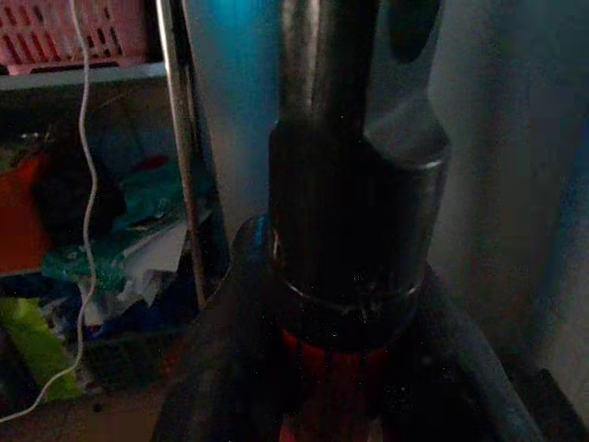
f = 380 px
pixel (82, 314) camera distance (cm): 74.9
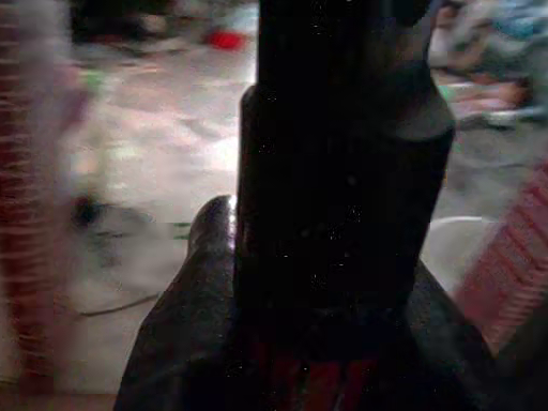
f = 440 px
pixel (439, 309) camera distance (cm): 6.3
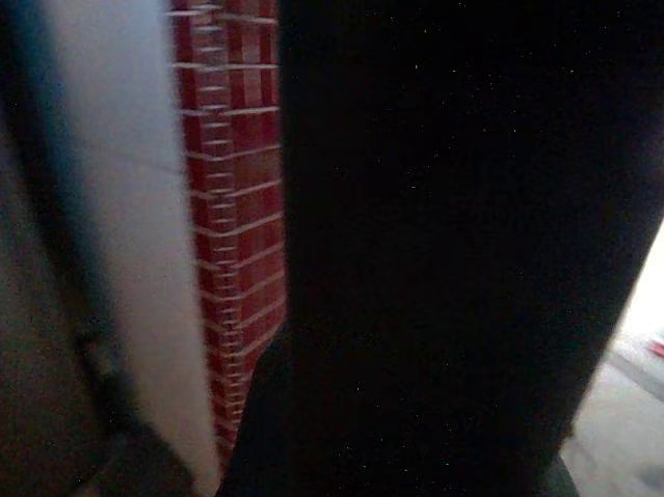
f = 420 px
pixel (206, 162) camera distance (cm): 46.5
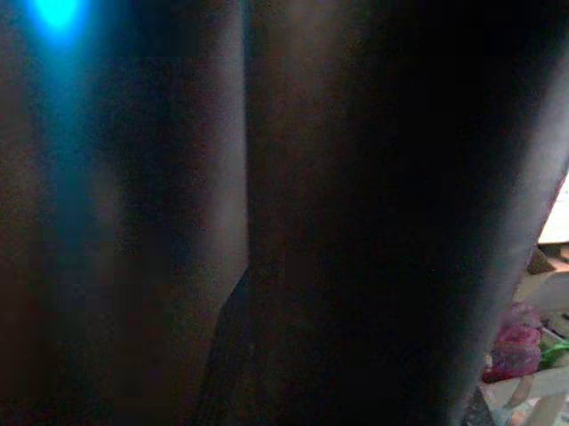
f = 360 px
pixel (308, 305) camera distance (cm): 7.1
